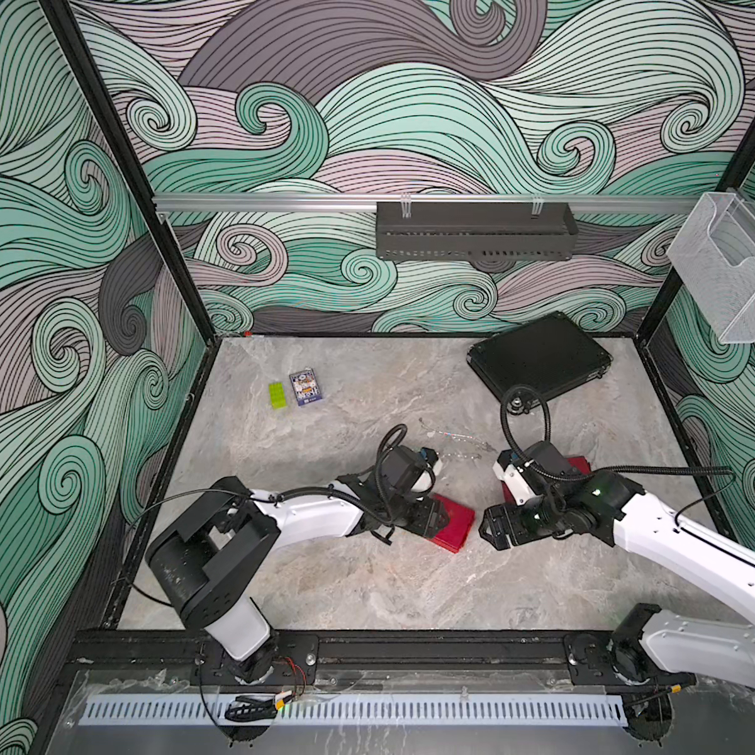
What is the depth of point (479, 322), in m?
1.250
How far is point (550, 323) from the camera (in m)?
1.203
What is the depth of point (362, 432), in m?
1.040
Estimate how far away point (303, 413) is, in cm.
107.5
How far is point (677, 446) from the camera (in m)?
1.024
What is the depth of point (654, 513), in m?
0.533
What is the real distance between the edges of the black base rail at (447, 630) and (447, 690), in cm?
8.4
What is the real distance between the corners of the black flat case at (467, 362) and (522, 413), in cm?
18.7
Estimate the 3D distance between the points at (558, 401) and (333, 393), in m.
0.545
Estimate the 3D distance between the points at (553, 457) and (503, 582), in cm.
33.3
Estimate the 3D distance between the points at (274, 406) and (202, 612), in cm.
67.7
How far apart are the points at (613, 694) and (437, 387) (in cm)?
66.8
